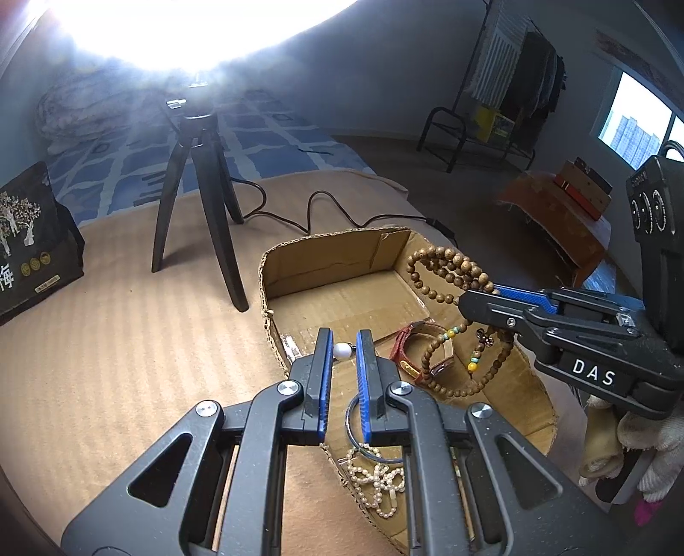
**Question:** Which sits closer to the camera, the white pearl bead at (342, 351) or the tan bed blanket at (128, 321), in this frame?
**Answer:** It's the white pearl bead.

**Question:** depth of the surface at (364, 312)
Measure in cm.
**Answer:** That's 25.4 centimetres.

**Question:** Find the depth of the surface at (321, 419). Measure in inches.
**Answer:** Close to 2.8 inches.

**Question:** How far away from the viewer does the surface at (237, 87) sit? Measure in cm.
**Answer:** About 102.6 centimetres.

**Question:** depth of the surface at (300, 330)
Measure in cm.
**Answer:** Roughly 22.3 centimetres.

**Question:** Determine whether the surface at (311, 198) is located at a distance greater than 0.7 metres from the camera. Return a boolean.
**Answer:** False

